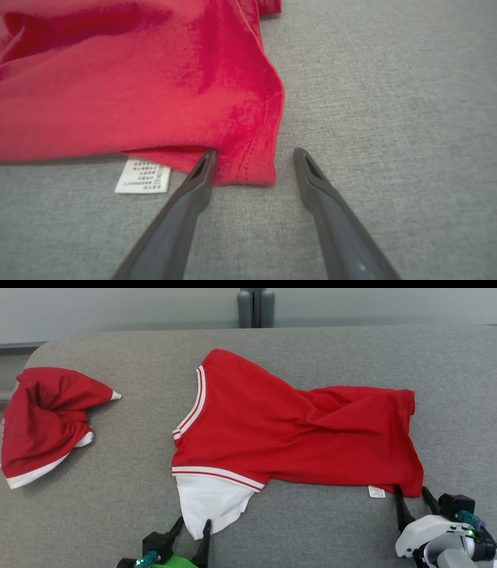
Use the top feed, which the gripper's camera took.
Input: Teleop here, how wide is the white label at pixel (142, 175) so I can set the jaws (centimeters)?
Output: about 1.8 cm
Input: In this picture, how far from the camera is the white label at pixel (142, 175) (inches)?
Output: about 4.0 in
